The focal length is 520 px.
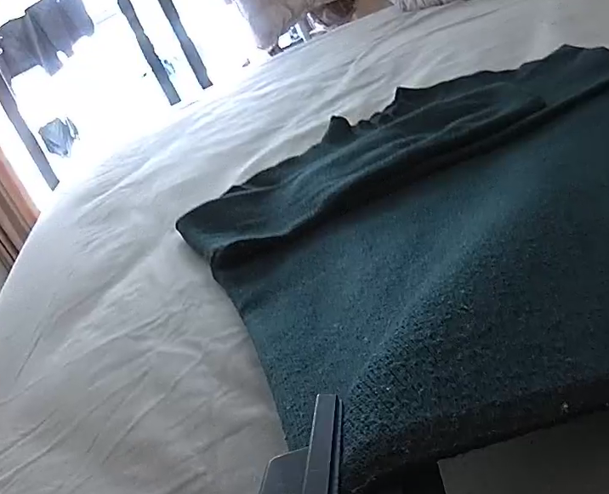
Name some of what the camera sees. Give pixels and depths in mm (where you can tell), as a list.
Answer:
- dark green knitted garment [536,254]
- white bed [93,373]: 390 mm

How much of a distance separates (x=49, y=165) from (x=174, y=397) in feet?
8.674

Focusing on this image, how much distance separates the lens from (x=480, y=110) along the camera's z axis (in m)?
0.518

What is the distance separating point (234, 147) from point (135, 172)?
297 mm

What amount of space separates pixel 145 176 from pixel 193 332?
588 millimetres

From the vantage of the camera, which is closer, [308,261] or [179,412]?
[179,412]

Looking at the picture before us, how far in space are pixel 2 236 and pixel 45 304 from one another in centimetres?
210.6

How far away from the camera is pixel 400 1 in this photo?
1.613 meters

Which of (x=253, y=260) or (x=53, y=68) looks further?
(x=53, y=68)

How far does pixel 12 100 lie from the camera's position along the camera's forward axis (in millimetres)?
2380

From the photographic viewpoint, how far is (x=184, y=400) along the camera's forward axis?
31.5cm

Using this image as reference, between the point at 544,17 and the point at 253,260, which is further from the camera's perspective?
the point at 544,17

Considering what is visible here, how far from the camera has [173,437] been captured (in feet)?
0.953

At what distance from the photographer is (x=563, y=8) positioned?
865 mm

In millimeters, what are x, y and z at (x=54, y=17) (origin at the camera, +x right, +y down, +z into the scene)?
(-1347, -1229, 2414)

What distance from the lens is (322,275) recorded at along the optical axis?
378mm

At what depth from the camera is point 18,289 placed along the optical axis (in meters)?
0.678

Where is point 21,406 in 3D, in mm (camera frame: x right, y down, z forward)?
(-246, 132, 395)
